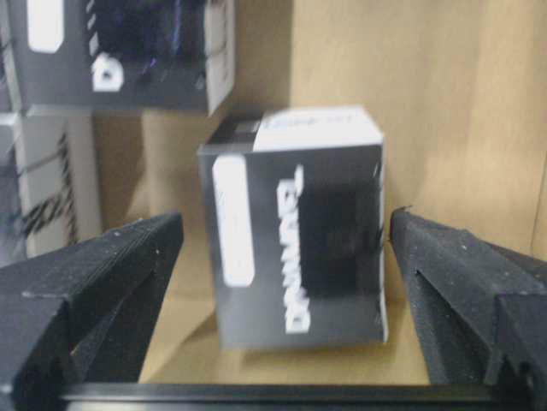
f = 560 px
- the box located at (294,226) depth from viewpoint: 14.7 cm.
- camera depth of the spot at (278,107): 18.8 cm.
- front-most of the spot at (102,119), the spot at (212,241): The spot at (212,241).
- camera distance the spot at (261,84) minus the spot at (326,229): 3.8 cm.
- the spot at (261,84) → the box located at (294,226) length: 6.1 cm.
